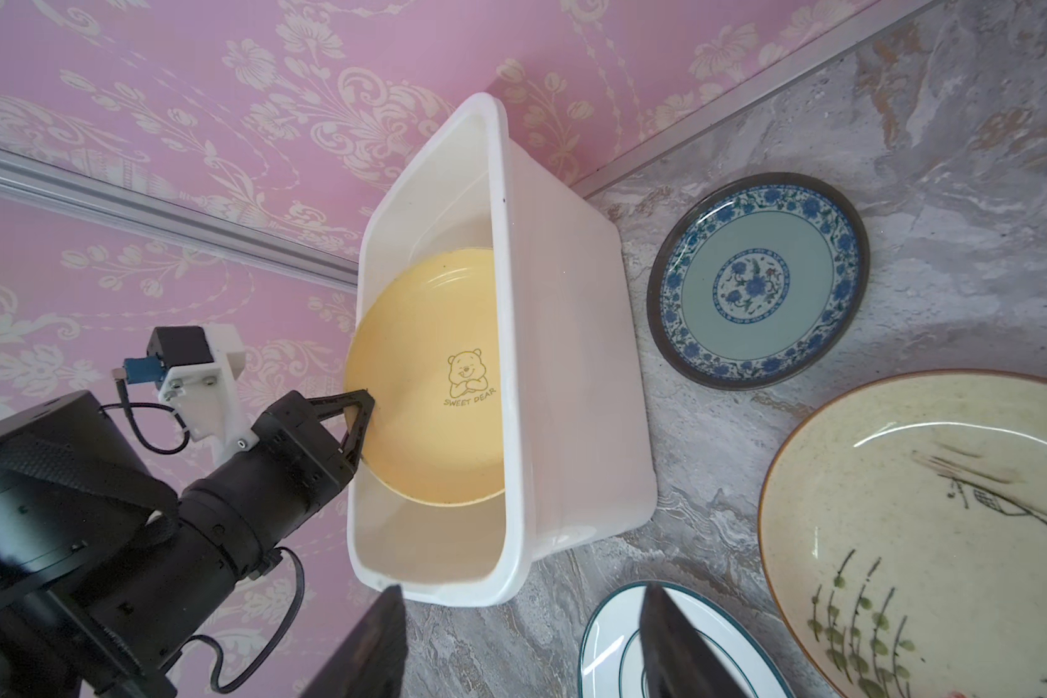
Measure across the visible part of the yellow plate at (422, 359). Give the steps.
True size ~ 19.0 cm
Opposite edges: (417, 265), (427, 503)
Size in the image = sqrt((427 - 417)**2 + (503 - 265)**2) = 238 px
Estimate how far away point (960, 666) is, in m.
0.216
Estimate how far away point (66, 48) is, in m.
0.348
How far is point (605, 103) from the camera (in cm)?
39.0
